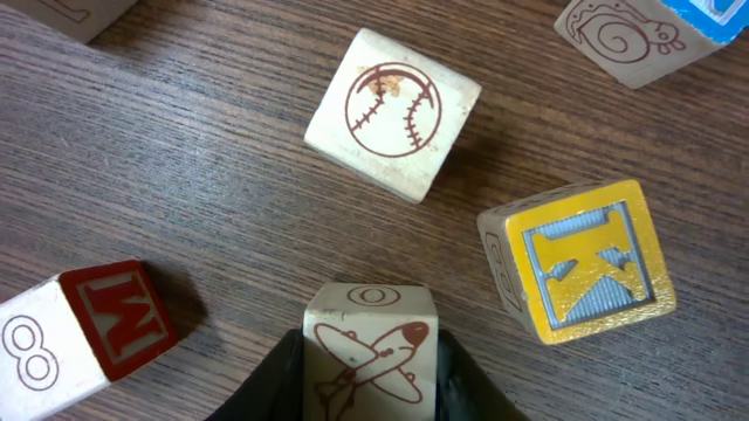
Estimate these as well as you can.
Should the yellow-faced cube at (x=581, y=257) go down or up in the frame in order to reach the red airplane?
down
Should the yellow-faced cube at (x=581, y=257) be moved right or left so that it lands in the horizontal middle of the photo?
left
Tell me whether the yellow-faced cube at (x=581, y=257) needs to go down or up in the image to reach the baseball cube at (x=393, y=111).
up
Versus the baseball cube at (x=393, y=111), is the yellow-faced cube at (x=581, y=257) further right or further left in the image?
right
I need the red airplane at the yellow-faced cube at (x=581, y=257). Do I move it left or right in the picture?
right
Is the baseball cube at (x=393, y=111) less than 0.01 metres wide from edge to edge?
nope
